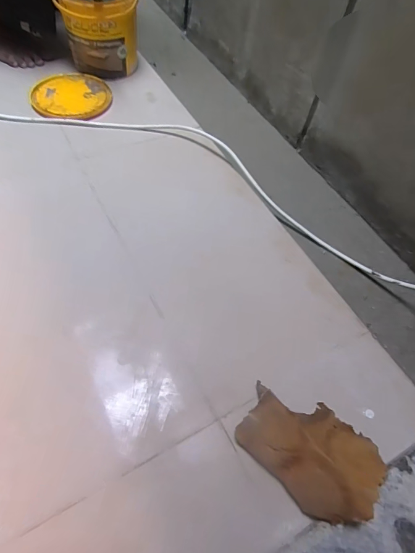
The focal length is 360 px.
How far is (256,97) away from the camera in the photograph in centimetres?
97.1

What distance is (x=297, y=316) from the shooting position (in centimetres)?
60.1

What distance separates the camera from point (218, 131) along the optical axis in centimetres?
87.3

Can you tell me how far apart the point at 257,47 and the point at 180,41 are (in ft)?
1.204

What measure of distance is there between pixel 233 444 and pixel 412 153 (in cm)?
57.7

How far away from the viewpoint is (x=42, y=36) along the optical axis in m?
0.907

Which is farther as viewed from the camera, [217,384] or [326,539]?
[217,384]

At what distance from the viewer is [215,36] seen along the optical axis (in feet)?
3.396

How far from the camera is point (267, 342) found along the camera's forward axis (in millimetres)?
577

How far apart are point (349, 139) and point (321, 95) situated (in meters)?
0.122

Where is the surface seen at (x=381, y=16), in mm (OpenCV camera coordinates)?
(292, -436, 602)

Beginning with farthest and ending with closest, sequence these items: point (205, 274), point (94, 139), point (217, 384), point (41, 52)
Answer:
point (41, 52), point (94, 139), point (205, 274), point (217, 384)

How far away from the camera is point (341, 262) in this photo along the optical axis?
0.724 m

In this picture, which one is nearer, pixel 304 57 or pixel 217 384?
pixel 217 384

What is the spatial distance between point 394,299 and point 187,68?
882mm

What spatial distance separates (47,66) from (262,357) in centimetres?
94.0

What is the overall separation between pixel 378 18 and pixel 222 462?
750mm

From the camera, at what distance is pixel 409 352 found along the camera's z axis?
64.8 cm

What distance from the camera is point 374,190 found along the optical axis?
2.405 ft

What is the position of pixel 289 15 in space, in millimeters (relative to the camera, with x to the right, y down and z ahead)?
(175, -559, 769)

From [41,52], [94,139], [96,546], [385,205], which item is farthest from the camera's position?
[41,52]

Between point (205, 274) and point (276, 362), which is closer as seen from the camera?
point (276, 362)

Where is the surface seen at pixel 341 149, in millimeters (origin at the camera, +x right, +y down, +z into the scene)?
(288, -273, 772)
